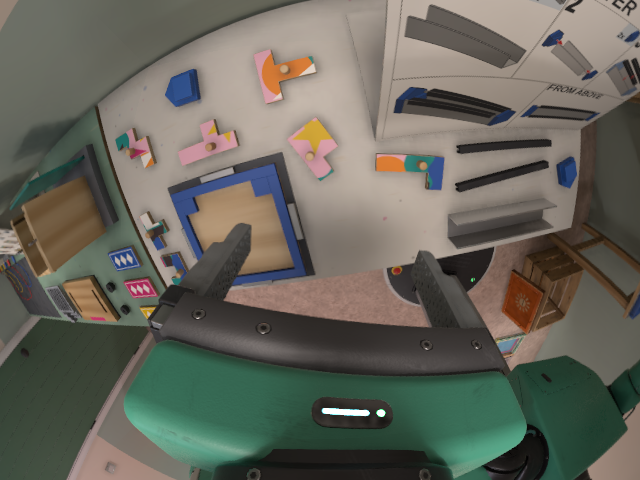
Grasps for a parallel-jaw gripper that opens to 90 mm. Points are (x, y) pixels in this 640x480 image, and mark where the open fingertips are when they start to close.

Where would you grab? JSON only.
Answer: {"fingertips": [[178, 113], [188, 64]]}

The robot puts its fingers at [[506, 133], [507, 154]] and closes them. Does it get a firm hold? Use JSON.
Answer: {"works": true}

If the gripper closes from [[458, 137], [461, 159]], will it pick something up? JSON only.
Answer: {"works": false, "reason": "off_balance"}

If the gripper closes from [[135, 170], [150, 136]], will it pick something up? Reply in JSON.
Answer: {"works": false, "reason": "slips"}

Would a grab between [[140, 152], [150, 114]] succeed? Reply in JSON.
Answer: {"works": false, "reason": "finger_hits_object"}

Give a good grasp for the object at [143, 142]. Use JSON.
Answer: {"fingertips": [[131, 163], [140, 131]]}

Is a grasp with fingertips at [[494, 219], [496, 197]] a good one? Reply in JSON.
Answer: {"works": true}

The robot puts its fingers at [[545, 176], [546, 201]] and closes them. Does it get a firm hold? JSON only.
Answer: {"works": false, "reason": "off_balance"}

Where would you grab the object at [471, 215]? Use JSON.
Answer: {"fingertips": [[490, 196], [492, 222]]}

